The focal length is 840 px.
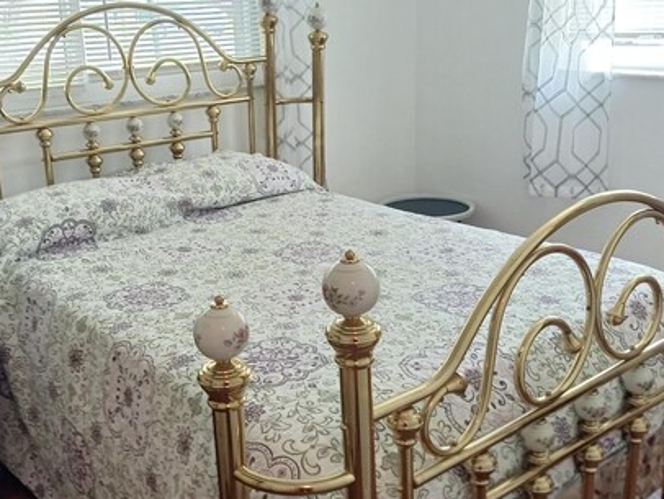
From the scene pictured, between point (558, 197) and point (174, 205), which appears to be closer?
point (174, 205)

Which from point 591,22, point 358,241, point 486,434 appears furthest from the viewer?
point 591,22

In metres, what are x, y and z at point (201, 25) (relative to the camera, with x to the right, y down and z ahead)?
(-0.49, -0.85, 3.15)

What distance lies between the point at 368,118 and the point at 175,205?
1332 mm

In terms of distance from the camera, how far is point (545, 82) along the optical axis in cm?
319

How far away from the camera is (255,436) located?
143 centimetres

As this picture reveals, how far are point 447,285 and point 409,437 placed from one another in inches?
32.3

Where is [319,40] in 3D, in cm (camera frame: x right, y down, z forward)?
(-5, -82, 325)

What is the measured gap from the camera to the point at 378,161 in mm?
3848

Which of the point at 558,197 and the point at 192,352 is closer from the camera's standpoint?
the point at 192,352

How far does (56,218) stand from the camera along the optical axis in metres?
2.42

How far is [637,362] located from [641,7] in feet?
5.93

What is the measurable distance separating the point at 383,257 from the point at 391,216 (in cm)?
45

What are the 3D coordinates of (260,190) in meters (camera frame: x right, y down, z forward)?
(-0.25, -0.21, 2.91)

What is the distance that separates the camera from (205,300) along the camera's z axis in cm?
202

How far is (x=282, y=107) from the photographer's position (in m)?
3.29

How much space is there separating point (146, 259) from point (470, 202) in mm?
1860

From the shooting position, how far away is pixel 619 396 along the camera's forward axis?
1.76 metres

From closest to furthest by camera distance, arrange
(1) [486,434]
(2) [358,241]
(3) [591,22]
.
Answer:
(1) [486,434], (2) [358,241], (3) [591,22]

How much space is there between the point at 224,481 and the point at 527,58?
247cm

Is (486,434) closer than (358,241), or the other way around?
(486,434)

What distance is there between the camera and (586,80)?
311cm

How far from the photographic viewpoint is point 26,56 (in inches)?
107
